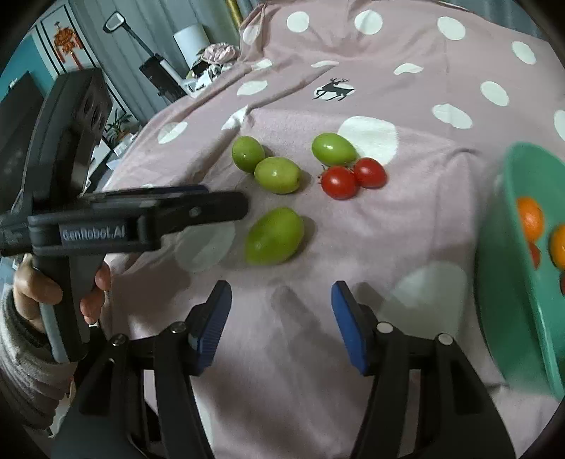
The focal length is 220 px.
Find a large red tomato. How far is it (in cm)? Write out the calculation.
Position in the image: (338, 180)
Edges: (332, 166), (345, 199)
Size in pixels = sqrt((345 - 332)^2 + (199 - 166)^2) = 35 px
True size: about 3.0 cm
Depth = focal length * true size / size in pixels = 220 * 3.0 / 35 = 18.9 cm
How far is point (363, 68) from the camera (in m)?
0.345
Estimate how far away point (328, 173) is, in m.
0.181
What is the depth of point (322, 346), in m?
0.127
